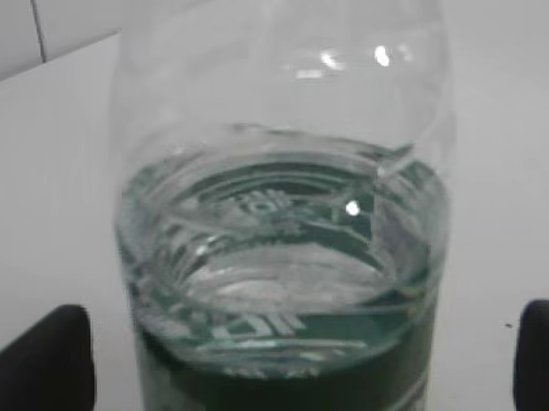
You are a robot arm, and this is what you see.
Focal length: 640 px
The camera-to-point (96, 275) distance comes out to 239 millimeters.
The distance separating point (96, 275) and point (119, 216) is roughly 37 millimeters.
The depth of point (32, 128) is 335 millimeters.
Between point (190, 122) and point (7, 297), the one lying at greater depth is point (190, 122).
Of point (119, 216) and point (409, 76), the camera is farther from point (409, 76).
